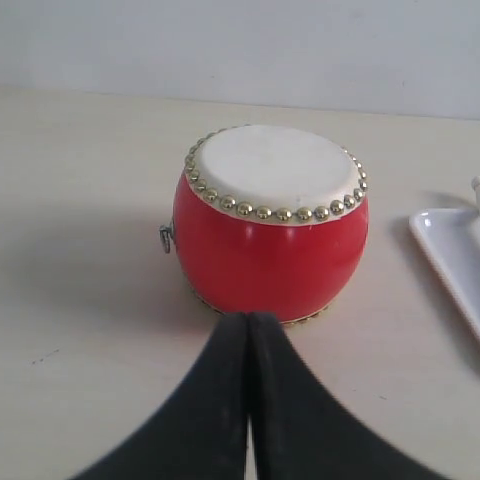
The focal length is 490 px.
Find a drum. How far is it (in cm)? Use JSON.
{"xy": [270, 227], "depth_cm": 28.6}
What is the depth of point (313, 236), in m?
0.291
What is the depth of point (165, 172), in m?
0.507
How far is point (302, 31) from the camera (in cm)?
60.8
